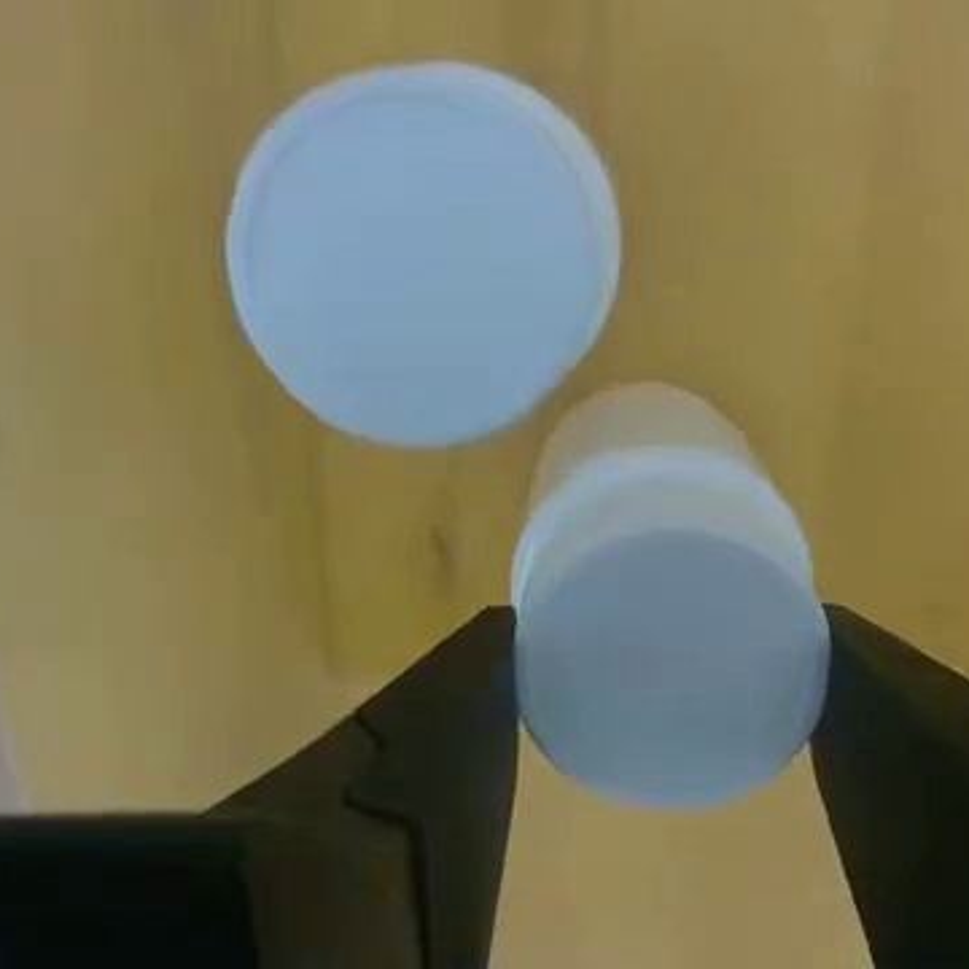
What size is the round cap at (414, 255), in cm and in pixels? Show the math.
True size ~ 3.6 cm
Edges: (227, 255), (617, 255)
Size in the image = 617 - 227 = 390 px
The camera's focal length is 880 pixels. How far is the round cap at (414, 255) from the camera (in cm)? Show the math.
Depth = focal length * true size / size in the image = 880 * 3.6 / 390 = 8.1 cm
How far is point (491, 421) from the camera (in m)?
0.084
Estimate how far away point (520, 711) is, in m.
0.095
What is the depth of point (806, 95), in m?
0.137
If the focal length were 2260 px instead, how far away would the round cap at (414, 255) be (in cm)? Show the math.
Depth = focal length * true size / size in the image = 2260 * 3.6 / 390 = 20.9 cm
